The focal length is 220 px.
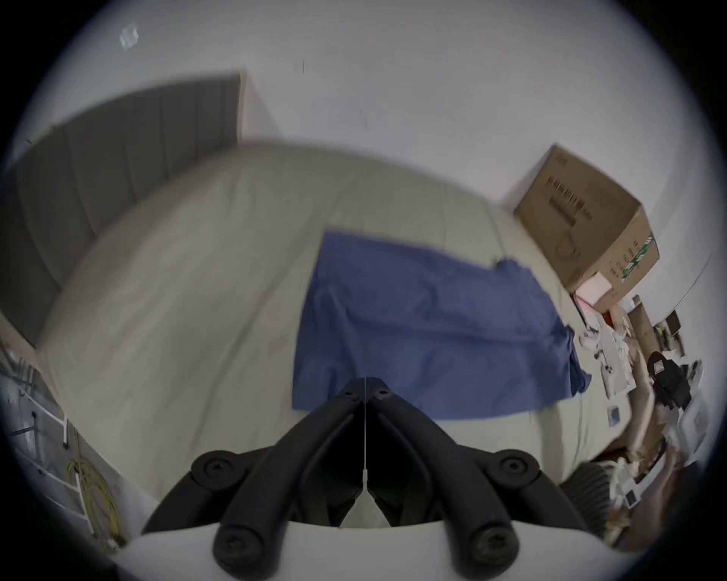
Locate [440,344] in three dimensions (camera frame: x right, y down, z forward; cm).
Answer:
(11.5, 7.9, 30.4)

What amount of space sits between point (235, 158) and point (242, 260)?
577mm

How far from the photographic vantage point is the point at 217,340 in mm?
224

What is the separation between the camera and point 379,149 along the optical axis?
851 mm

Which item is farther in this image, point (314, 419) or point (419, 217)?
point (419, 217)

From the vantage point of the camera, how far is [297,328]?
10.43 inches

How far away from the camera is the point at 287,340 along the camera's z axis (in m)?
0.252

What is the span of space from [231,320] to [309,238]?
0.205 meters

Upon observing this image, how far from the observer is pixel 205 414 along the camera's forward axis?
0.548 ft

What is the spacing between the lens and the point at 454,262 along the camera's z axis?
17.57 inches

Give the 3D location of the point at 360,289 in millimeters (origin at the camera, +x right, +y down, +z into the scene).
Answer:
(-6, -4, 330)

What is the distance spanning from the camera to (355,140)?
0.821m

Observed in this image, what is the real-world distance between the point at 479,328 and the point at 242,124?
1.243 metres

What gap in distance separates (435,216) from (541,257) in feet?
1.784

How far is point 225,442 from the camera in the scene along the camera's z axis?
6.20 inches

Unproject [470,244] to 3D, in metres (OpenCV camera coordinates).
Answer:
(0.286, -0.128, 0.527)

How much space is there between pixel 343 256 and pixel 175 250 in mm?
317

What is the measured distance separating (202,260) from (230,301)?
0.111 metres

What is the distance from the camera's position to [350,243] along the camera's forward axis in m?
0.395

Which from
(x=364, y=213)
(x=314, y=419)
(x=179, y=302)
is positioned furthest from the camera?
(x=364, y=213)

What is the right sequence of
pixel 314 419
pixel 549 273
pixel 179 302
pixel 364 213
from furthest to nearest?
pixel 549 273, pixel 364 213, pixel 179 302, pixel 314 419

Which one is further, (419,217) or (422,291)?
(419,217)

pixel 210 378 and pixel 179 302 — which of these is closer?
pixel 210 378
